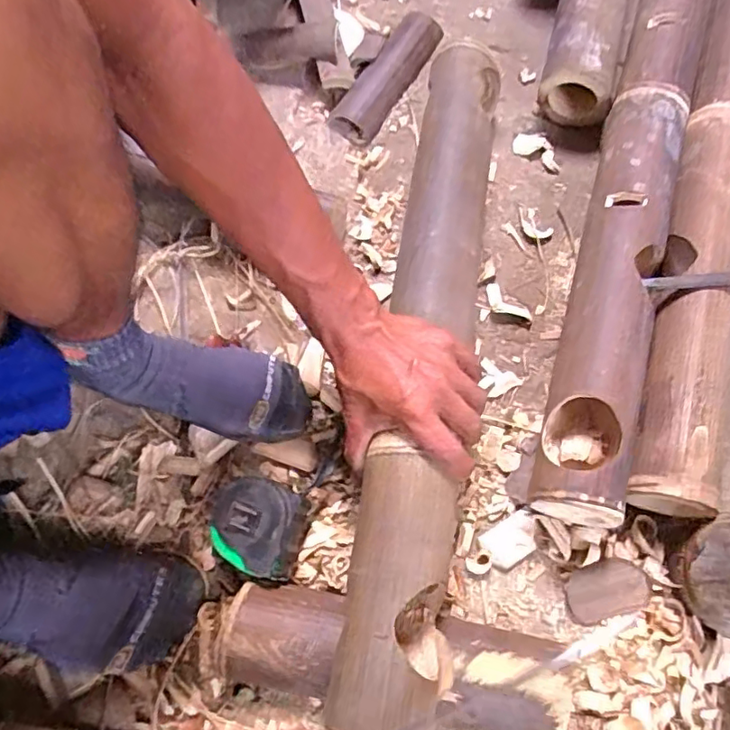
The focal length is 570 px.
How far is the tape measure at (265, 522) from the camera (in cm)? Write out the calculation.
Opposite edges: (259, 476), (259, 579)
Actual size ≈ 9.1 cm
Size in the image = 579 - 476 = 103 px
Distance from the camera = focal length × actual size / size in the image = 570 × 9.1 / 103 = 50.4 cm
